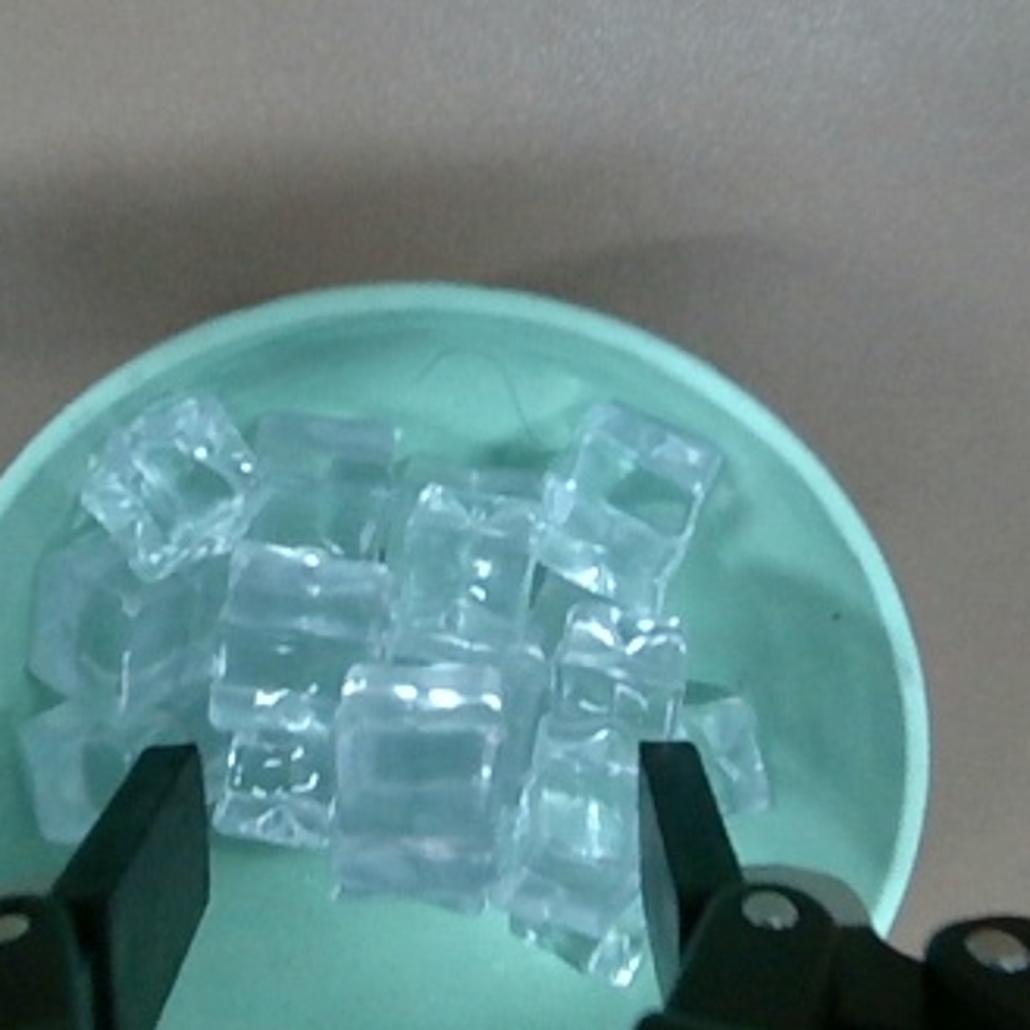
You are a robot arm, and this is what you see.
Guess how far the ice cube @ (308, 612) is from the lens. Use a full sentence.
In camera coordinates, the ice cube @ (308, 612) has a depth of 18.6 cm.

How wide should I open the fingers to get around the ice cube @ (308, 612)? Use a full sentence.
The ice cube @ (308, 612) has a width of 2.4 cm.

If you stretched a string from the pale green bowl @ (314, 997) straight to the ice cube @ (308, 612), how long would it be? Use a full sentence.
A string stretched from the pale green bowl @ (314, 997) to the ice cube @ (308, 612) would measure 6.4 cm.

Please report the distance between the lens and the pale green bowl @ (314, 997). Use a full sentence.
The pale green bowl @ (314, 997) lies at roughly 19.4 cm from the camera.

